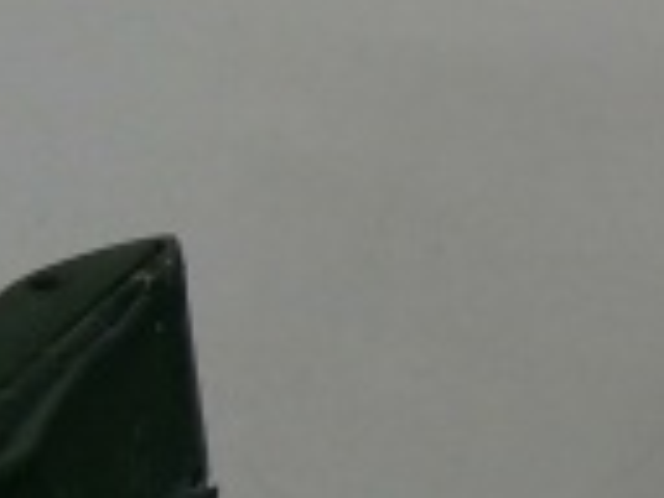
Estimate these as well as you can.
Give me the depth of the surface at (630, 230). Measure in cm. No need to be exact. Reply in plain English.
About 18 cm from the camera.
Give me the depth of the surface at (220, 225). Measure in cm. No need to be exact. Reply in plain English.
About 20 cm from the camera.
Give me the depth of the surface at (210, 339). Measure in cm. No need to be exact. Reply in plain English.
About 18 cm from the camera.
Give me the depth of the surface at (531, 194). Measure in cm. No need to be exact. Reply in plain English.
About 19 cm from the camera.
Give me the depth of the surface at (510, 427). Measure in cm. No need to be exact. Reply in plain English.
About 16 cm from the camera.
